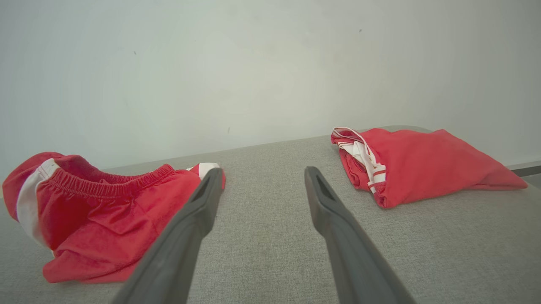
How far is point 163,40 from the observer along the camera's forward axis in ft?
1.682

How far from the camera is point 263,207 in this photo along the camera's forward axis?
269 mm

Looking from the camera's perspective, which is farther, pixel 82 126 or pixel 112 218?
pixel 82 126

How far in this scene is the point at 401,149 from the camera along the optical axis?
0.933 feet

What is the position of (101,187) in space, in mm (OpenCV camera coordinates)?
(-195, 23, 234)

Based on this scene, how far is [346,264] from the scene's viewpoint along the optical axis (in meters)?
0.064

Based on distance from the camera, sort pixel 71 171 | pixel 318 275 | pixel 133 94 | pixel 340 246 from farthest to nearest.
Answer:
pixel 133 94
pixel 71 171
pixel 318 275
pixel 340 246

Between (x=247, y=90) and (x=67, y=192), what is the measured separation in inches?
17.90

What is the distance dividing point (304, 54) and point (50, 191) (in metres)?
0.549

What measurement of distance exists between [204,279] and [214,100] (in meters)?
0.492

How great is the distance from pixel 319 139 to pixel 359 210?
240mm

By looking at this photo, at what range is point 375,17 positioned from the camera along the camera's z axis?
49.0 cm

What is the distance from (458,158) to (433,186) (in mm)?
70

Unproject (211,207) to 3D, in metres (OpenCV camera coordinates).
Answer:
(-0.025, 0.017, 0.089)

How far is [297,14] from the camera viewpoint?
0.488 m

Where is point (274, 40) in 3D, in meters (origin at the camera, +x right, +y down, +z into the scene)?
(0.009, -0.317, 0.514)

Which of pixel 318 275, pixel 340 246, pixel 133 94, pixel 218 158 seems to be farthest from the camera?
pixel 133 94

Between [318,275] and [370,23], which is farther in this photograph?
[370,23]

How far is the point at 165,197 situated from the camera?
0.252 metres

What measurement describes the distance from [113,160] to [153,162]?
289mm

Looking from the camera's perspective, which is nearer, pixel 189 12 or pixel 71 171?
pixel 71 171

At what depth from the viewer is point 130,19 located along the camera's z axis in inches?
19.30

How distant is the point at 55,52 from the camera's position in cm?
51.9
